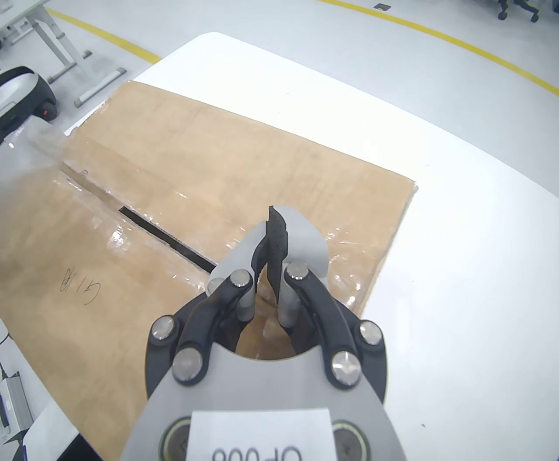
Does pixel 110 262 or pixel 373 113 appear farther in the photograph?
pixel 373 113

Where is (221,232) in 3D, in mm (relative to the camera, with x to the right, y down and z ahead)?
(-31, 5, 141)

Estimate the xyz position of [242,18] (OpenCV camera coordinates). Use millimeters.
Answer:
(-215, -1790, 1715)

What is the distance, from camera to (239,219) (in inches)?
5.64

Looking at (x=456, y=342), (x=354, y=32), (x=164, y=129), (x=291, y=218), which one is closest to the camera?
(x=291, y=218)

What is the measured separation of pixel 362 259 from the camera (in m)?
0.124

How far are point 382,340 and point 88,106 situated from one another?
217.5 cm

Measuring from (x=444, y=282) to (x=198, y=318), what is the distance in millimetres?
319

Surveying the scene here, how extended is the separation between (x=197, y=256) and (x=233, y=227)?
0.097ft

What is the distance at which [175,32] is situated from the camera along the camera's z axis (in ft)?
5.767

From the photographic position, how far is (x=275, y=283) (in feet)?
0.359

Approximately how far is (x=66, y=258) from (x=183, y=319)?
5.22 inches

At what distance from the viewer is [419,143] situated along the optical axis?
0.336 m

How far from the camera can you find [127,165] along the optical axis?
179 millimetres

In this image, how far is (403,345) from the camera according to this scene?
23.8cm

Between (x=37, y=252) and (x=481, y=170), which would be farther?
(x=481, y=170)

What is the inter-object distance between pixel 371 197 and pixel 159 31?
8.671ft

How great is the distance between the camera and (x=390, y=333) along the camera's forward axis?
0.245 m

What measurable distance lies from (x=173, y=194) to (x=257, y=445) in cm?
15.3

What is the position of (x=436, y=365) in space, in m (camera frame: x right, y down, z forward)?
(0.199, 0.164, 0.225)

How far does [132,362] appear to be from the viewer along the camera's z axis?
0.117m

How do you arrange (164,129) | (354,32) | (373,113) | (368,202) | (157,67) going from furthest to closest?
(354,32)
(157,67)
(373,113)
(164,129)
(368,202)

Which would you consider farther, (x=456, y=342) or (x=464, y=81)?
(x=464, y=81)
